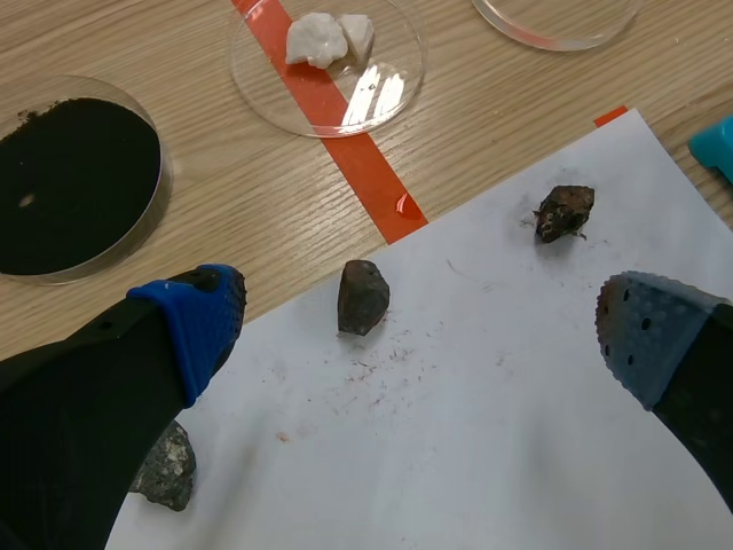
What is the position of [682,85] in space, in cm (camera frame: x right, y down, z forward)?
(15.2, -9.7, 21.8)

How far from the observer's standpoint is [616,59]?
22.0 centimetres

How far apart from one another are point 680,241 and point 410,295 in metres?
0.122

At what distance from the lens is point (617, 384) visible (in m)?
0.175

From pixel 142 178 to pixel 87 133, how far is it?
0.035 m

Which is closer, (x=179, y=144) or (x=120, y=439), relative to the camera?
(x=120, y=439)

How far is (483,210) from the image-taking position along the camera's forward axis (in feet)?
0.631

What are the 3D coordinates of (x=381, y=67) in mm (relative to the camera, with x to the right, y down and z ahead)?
(5, -102, 211)

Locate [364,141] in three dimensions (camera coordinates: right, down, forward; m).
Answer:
(-0.003, -0.063, 0.199)

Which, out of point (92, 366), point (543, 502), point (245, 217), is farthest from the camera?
point (245, 217)

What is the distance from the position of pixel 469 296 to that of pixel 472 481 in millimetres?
70

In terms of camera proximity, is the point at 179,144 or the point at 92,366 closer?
the point at 92,366

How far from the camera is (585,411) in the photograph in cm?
17.2

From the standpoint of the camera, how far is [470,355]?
0.175 metres

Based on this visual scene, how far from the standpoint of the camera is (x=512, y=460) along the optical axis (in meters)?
0.165

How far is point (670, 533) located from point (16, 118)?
1.011 feet

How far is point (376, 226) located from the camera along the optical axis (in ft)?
0.617

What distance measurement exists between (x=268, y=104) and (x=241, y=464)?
0.151 metres

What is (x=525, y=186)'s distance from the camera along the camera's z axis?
0.196 m

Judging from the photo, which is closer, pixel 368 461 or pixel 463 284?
pixel 368 461

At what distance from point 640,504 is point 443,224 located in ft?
0.424

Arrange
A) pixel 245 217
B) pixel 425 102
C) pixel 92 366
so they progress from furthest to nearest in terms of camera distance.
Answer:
1. pixel 425 102
2. pixel 245 217
3. pixel 92 366

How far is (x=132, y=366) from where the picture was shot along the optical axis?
0.077 metres
